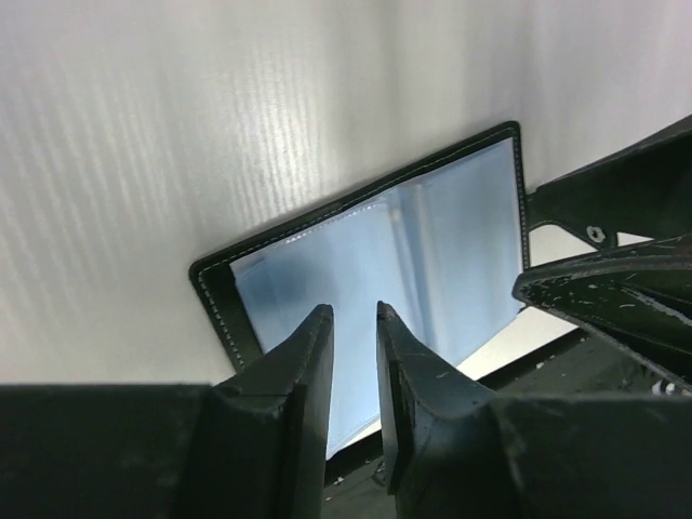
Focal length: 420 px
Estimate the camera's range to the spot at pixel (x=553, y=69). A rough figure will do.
around 201 mm
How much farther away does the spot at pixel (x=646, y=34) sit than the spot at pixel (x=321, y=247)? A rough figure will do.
around 76 mm
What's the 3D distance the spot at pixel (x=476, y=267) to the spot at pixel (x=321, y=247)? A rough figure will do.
around 84 mm
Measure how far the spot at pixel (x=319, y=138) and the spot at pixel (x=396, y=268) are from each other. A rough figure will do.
around 61 mm
